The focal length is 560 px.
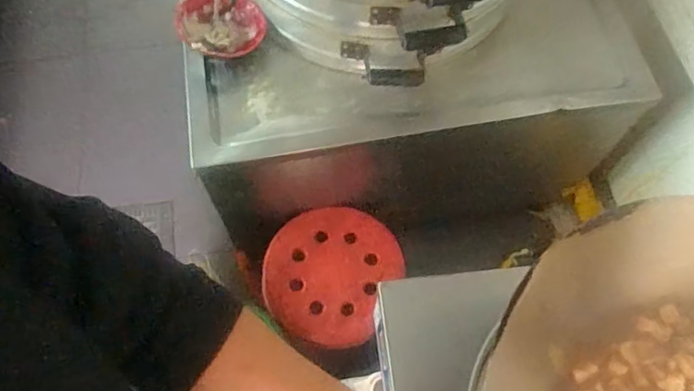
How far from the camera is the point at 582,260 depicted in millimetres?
605

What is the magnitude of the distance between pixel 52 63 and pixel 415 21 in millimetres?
1390

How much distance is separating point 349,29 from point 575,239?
1.894 ft

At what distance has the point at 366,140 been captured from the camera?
105.1 centimetres

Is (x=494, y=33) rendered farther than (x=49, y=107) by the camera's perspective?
No

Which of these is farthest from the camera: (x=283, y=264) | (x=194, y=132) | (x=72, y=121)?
(x=72, y=121)

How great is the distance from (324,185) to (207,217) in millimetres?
676

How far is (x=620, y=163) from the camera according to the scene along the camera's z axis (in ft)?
4.375

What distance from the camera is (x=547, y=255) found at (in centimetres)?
61.0

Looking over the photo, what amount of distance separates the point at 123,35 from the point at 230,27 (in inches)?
35.02

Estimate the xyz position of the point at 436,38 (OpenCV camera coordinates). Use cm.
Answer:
(15.4, -27.2, 96.4)

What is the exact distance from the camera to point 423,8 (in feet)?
3.108

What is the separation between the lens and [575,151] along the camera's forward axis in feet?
4.243

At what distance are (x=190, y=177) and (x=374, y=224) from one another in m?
0.706

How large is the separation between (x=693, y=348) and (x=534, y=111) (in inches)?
21.67

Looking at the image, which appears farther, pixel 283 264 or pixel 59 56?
pixel 59 56

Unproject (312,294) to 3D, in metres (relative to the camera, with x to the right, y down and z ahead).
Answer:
(-0.076, 0.213, 1.196)

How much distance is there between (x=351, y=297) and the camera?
119.7 cm

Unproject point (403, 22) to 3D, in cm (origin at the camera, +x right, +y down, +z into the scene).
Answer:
(9.8, -30.4, 97.6)

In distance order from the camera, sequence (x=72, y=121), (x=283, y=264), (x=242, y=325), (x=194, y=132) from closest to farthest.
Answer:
(x=242, y=325)
(x=194, y=132)
(x=283, y=264)
(x=72, y=121)

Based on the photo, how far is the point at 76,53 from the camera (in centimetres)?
184.4

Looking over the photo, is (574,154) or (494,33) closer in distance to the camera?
(494,33)

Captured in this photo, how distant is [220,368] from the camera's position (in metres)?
0.416
